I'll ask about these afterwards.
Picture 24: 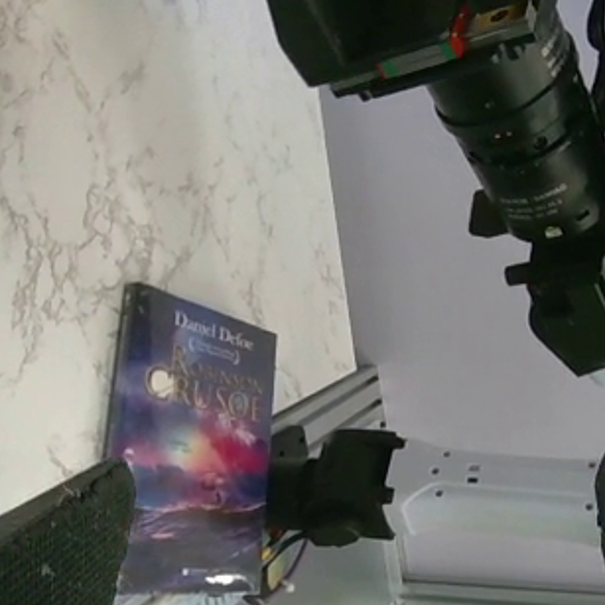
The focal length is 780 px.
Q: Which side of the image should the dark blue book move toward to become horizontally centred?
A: Right.
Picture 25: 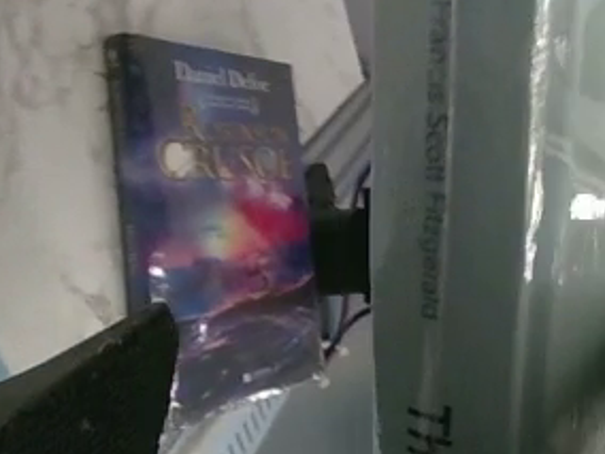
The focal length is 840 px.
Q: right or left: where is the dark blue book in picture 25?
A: Left.
